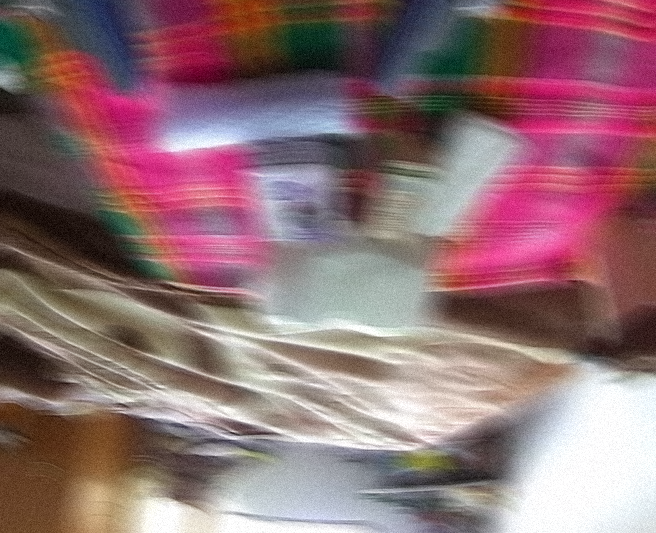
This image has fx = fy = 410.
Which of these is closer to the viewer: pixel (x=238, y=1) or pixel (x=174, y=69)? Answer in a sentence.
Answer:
I'd say pixel (x=238, y=1).
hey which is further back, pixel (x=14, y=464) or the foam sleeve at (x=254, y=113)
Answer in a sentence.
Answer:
Pixel (x=14, y=464) is the farther one.
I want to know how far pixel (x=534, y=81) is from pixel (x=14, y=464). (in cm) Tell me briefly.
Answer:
About 240.3 cm, straight-line.
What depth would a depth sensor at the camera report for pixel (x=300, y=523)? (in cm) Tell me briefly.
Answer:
222.1 cm.
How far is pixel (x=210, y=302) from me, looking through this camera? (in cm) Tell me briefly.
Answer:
Estimated at 54.9 cm.
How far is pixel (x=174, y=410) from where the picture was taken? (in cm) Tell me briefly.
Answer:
Looks like 132.3 cm.
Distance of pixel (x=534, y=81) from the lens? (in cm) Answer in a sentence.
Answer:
That's 20.4 cm.
